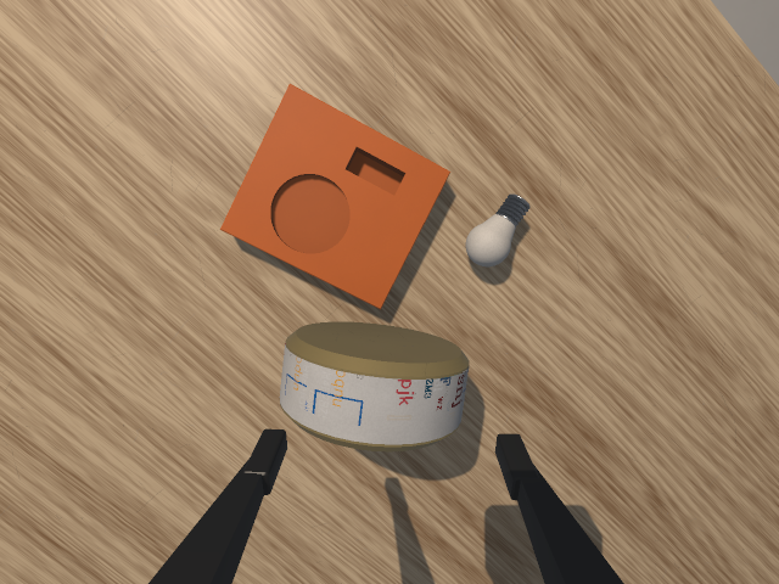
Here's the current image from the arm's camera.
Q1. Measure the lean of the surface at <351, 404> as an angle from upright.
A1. 75 deg

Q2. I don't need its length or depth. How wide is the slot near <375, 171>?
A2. 1.3 cm

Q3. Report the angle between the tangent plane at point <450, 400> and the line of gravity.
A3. 45 deg

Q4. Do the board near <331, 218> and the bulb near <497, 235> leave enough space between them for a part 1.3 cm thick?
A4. Yes

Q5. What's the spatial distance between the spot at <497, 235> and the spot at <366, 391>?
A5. 10.9 cm

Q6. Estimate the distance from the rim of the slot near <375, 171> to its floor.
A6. 1.0 cm

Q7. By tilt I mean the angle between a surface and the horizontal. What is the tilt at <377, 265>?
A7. 0 deg

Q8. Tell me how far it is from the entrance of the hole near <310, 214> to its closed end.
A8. 0.3 cm

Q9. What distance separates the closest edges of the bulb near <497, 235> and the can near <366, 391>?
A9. 4.5 cm

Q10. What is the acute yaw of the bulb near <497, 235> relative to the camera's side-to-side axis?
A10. 54 deg

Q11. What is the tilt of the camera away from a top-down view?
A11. 7 deg

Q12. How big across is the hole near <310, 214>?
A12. 4.1 cm

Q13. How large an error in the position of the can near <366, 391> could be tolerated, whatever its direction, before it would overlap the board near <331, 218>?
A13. 1.0 cm

